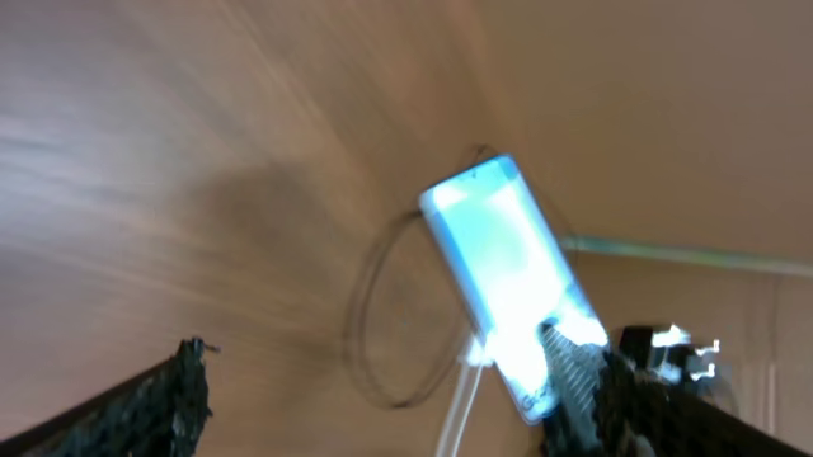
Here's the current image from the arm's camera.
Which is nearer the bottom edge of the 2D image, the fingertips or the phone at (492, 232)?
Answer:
The fingertips.
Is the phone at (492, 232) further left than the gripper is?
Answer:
Nope.
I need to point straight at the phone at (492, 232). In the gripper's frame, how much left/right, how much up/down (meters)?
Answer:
right: 0.053, then down: 0.043
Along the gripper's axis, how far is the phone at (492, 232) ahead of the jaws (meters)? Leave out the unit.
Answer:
0.160
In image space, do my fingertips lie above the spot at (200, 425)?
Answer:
Yep.
